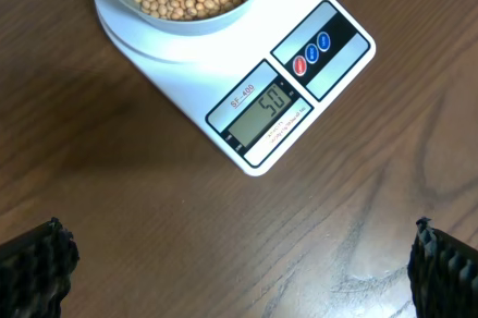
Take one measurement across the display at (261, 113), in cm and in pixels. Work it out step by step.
Physical span ≈ 5.1 cm
Opposite edges: (237, 139), (283, 92)
Span in pixels = √((283 - 237)² + (139 - 92)²) = 66 px
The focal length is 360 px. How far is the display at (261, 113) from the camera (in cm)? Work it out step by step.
Depth = focal length × physical span / span in pixels = 360 × 5.1 / 66 = 27.8 cm
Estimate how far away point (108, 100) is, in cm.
28.4
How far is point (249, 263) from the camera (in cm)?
26.6
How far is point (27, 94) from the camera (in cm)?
28.2
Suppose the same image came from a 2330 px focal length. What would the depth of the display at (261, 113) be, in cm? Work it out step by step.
Depth = focal length × physical span / span in pixels = 2330 × 5.1 / 66 = 180.0 cm
